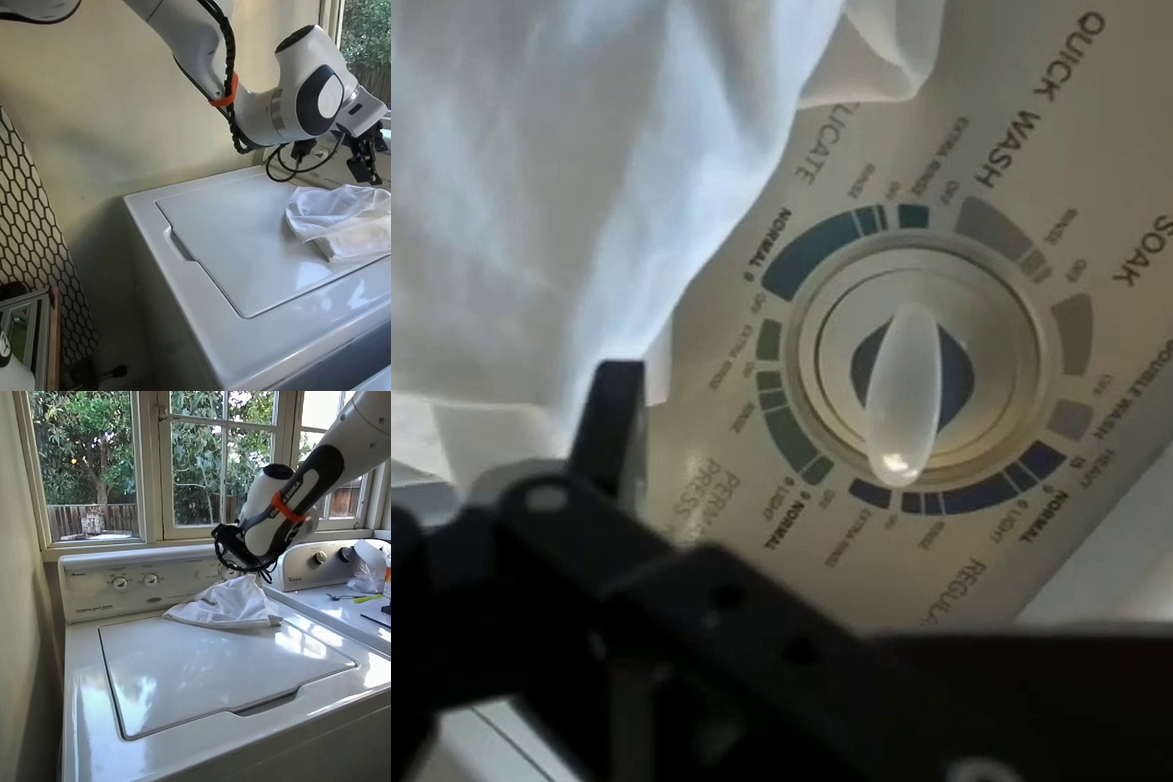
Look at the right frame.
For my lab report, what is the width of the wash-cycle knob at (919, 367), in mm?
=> 64 mm
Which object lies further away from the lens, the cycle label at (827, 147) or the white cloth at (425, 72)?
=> The cycle label
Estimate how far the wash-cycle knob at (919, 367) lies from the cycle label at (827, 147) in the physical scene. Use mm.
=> 61 mm
